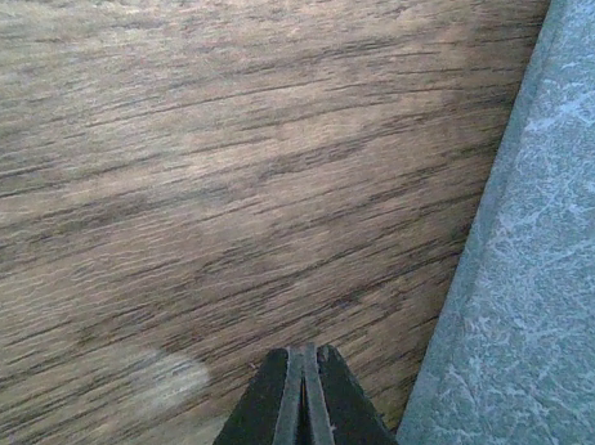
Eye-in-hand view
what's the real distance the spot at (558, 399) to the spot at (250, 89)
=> about 6.9 cm
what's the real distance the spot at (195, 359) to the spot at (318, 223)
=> about 3.4 cm
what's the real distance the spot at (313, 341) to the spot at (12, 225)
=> about 5.8 cm
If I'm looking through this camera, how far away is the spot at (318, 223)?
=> about 9.9 cm
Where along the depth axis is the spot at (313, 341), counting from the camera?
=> about 10.2 cm
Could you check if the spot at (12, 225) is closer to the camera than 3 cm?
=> no
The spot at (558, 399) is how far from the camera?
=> about 7.5 cm
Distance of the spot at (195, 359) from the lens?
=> about 9.0 cm
